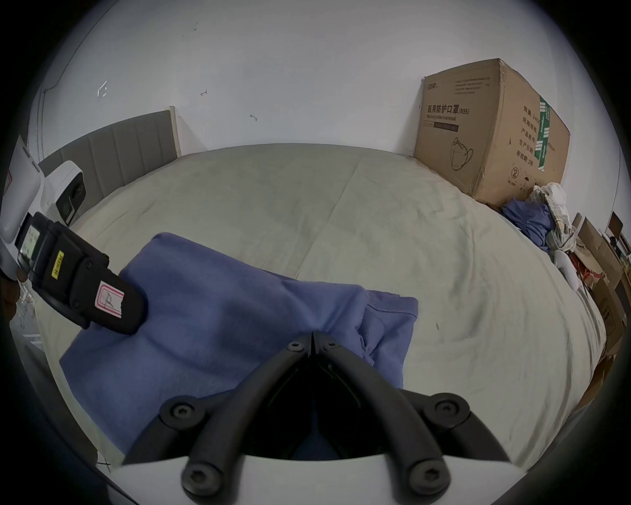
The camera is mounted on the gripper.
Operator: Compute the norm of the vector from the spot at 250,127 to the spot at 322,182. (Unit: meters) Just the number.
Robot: 0.861
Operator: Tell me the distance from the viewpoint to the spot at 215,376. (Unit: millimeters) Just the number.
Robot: 94
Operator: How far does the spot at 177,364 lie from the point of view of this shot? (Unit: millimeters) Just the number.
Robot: 92
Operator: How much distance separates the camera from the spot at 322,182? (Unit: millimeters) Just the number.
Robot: 376
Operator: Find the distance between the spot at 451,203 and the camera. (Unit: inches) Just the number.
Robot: 13.8
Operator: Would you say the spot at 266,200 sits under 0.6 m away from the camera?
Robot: yes
